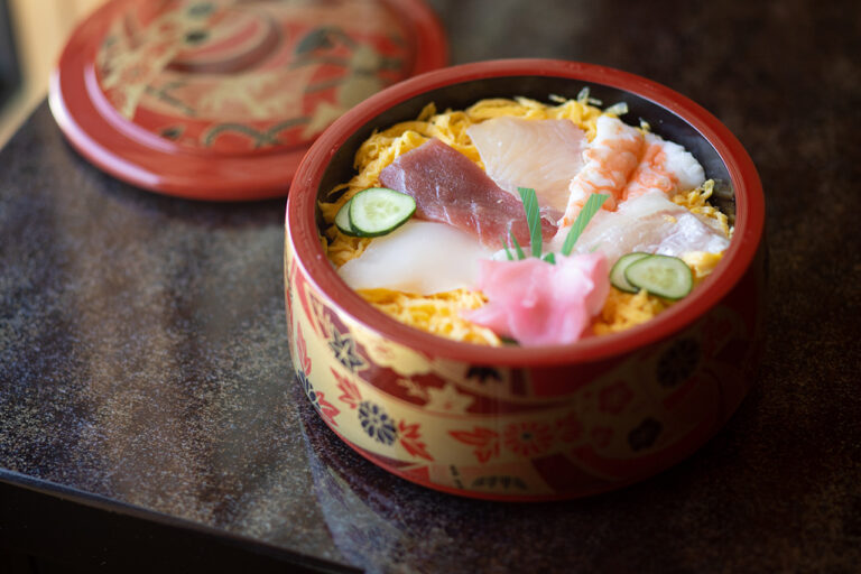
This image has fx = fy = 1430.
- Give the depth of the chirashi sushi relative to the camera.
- 517 mm
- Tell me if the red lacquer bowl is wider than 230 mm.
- no
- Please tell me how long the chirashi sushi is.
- 144 mm
